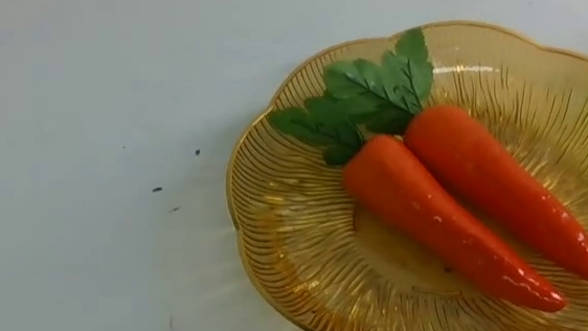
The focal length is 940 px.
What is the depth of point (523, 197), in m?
0.48
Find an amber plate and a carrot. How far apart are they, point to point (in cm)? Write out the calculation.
Amber plate: pixel (343, 276), depth ≈ 51.1 cm
Carrot: pixel (459, 150), depth ≈ 49.6 cm
Offset across the image ≈ 8.8 cm
Depth offset = 51.1 - 49.6 = 1.5 cm
Straight-line distance = √(offset across the image² + depth offset²) = √(8.8² + 1.5²) = 8.9 cm
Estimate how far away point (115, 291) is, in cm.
53.4
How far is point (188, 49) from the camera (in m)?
0.63
